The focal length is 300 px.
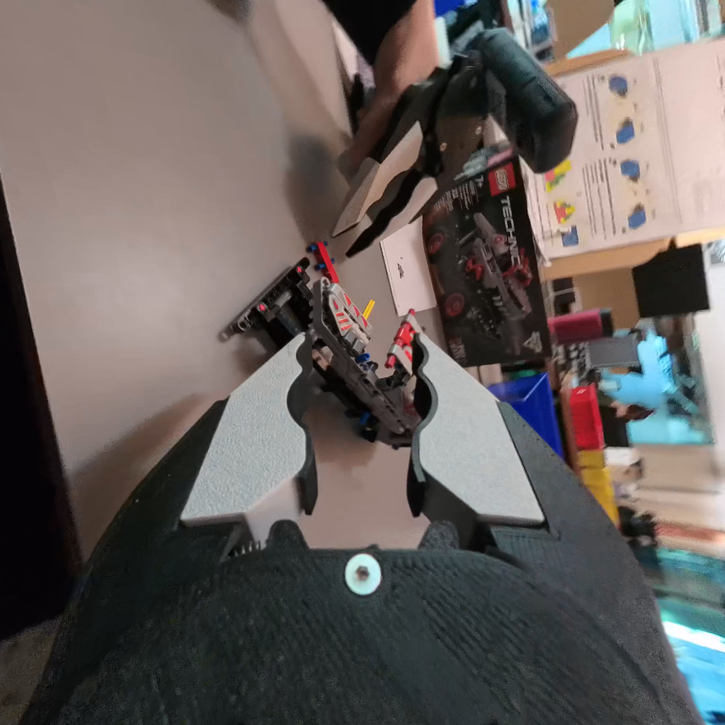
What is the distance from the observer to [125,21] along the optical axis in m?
0.169

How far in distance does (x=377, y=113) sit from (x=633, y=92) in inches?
20.26

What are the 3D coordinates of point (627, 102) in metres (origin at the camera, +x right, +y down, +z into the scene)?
(0.407, -0.400, 0.468)

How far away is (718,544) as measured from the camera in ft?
15.235

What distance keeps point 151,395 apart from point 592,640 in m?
0.184

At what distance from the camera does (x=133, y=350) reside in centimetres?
15.4

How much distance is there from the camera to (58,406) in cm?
13.0

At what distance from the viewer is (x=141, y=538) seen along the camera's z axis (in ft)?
0.189

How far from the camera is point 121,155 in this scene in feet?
0.524

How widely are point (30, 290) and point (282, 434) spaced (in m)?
0.136

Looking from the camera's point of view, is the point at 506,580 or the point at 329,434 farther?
the point at 329,434

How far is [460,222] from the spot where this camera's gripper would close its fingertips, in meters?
0.361

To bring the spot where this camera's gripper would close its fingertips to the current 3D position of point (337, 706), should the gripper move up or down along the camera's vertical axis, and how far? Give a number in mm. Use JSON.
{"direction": "down", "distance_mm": 57}

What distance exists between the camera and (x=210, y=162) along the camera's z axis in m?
0.200

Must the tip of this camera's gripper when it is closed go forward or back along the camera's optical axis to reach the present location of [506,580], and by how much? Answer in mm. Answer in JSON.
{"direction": "back", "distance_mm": 104}

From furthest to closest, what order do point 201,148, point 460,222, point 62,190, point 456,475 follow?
point 460,222 > point 201,148 > point 62,190 > point 456,475

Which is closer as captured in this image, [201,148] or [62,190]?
[62,190]

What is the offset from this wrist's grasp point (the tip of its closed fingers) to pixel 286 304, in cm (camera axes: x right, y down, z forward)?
(-5.4, -2.7, 6.4)

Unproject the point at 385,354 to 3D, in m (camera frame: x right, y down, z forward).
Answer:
(0.025, -0.009, 0.338)

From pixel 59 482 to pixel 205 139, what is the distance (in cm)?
21.0

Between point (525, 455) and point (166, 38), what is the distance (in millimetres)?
294

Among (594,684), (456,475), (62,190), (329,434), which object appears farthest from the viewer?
(329,434)

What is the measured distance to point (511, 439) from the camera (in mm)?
79

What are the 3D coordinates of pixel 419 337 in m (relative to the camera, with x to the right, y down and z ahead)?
(0.023, -0.010, 0.125)

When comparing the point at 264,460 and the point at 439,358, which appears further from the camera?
the point at 439,358

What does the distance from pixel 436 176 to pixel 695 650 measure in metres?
7.535

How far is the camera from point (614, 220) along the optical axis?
47.5 centimetres
